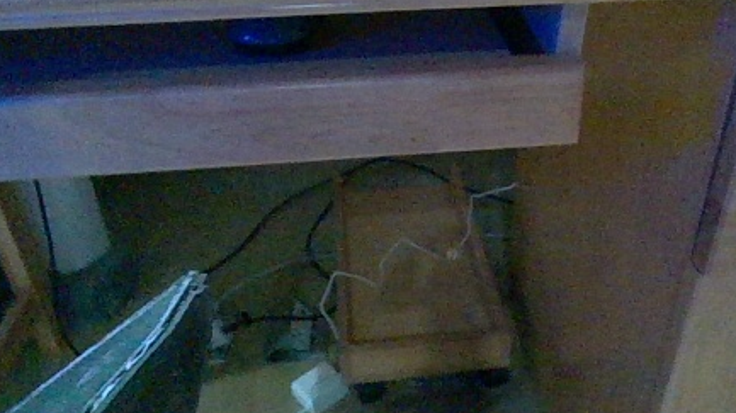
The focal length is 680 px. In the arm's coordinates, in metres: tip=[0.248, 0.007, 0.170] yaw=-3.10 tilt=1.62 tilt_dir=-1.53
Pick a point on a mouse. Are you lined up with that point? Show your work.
Mouse: pixel (269, 33)
Spot straight below the gripper: (479, 405)
Offset right in the image: about -0.092 m
Offset up in the image: about 0.260 m
Image right, in the arm's axes = (cos(yaw), sin(yaw)) = (cos(-3.10), sin(-3.10)) = (-0.999, -0.042)
Image up, in the arm's axes = (-sin(yaw), cos(yaw)) = (0.042, -0.999)
Move = offset right * image right + offset up * image up = -0.092 * (-0.999, -0.042) + 0.260 * (0.042, -0.999) = (0.103, -0.256) m
Target = tip + move = (0.248, 0.007) + (0.103, -0.256) = (0.351, -0.249) m
Length of the move = sqrt(0.103^2 + (-0.256)^2) = 0.276 m
Lined up (within 0.02 m)? 0.276 >= 0.02, so no
